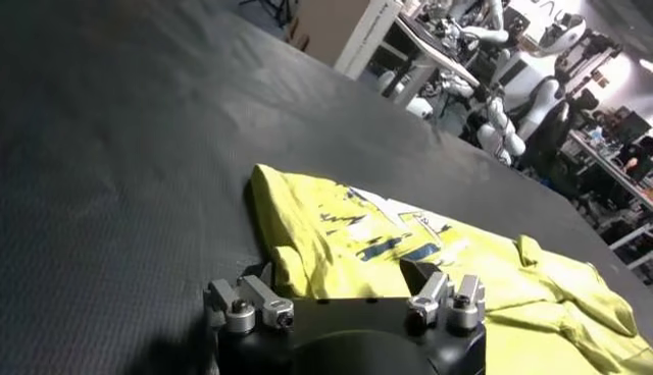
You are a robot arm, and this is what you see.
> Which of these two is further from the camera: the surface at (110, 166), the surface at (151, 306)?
the surface at (110, 166)
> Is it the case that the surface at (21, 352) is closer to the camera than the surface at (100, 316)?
yes
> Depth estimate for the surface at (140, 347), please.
around 6.6 inches
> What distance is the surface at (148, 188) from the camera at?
around 9.0 inches
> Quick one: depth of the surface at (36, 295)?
around 6.3 inches
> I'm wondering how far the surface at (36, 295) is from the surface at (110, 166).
around 3.6 inches
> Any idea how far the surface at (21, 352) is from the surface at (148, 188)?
around 4.3 inches
